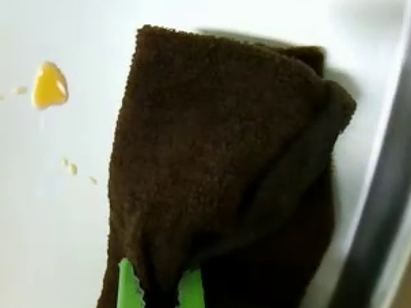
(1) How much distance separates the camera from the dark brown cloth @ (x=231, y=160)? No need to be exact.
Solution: The camera is 13cm from the dark brown cloth @ (x=231, y=160).
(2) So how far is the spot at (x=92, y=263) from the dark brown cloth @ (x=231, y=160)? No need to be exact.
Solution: It's about 11cm.
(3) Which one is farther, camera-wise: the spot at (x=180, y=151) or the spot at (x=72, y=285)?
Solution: The spot at (x=72, y=285) is further away.
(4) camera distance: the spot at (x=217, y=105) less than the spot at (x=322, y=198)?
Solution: Yep.
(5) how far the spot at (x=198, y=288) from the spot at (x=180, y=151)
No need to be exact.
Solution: My estimate is 4cm.
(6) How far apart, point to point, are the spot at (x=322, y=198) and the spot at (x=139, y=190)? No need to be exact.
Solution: Approximately 7cm.
